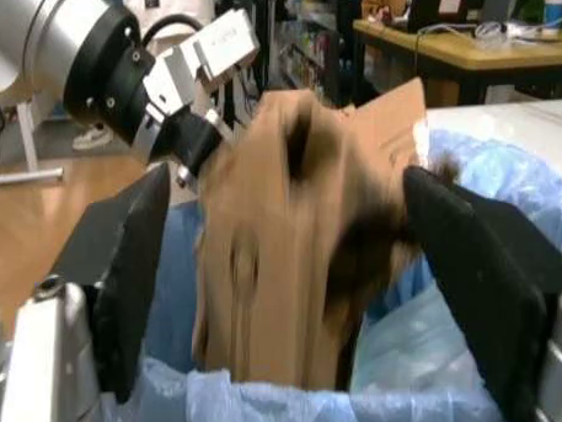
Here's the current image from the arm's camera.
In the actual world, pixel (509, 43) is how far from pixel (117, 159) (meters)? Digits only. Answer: 2.34
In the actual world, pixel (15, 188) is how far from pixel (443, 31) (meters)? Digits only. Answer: 2.47
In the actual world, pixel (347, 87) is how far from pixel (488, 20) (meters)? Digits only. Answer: 0.80
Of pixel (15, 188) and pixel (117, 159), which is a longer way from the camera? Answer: pixel (117, 159)
